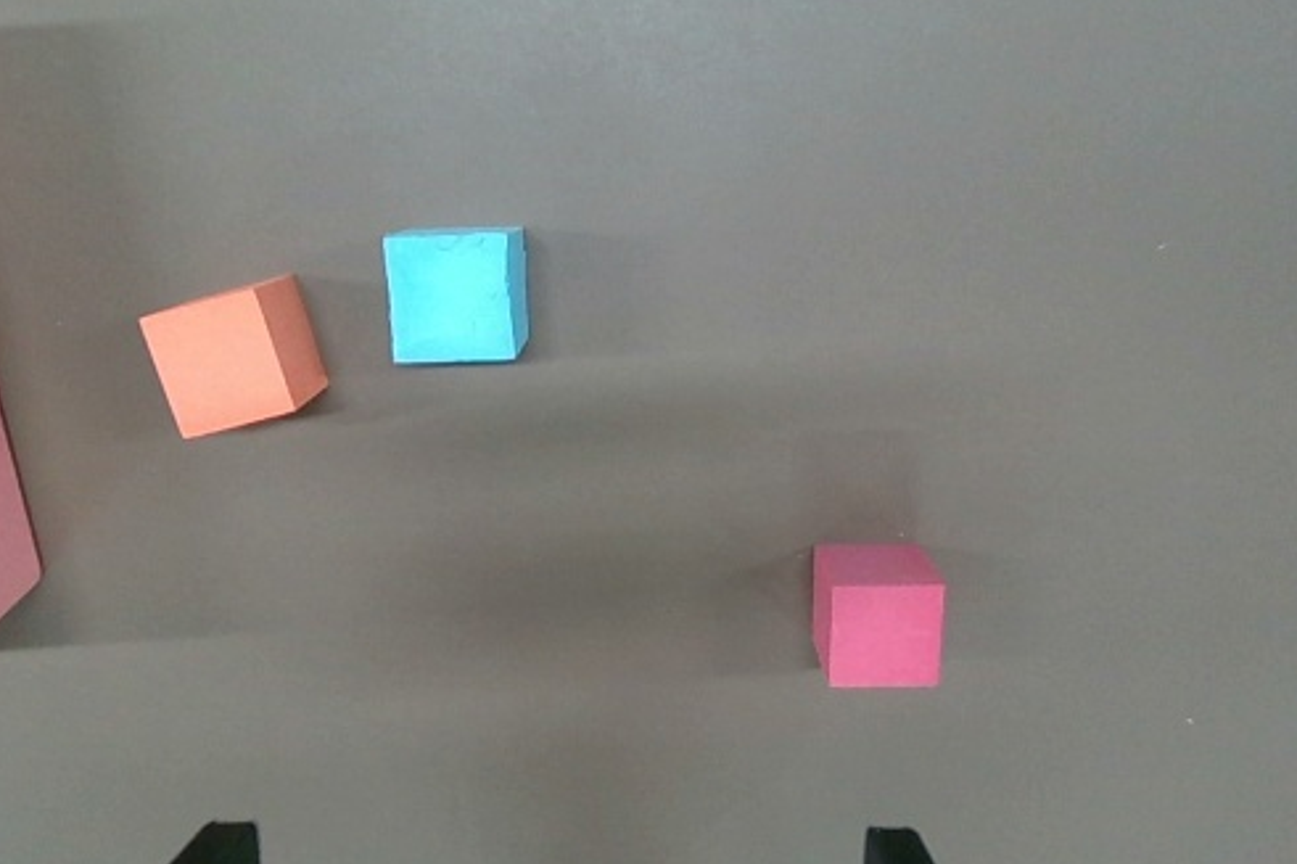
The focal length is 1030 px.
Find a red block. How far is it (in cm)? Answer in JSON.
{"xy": [878, 595], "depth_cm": 53.1}
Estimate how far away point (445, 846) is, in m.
0.644
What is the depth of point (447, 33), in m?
0.505
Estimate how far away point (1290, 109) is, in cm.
51.2
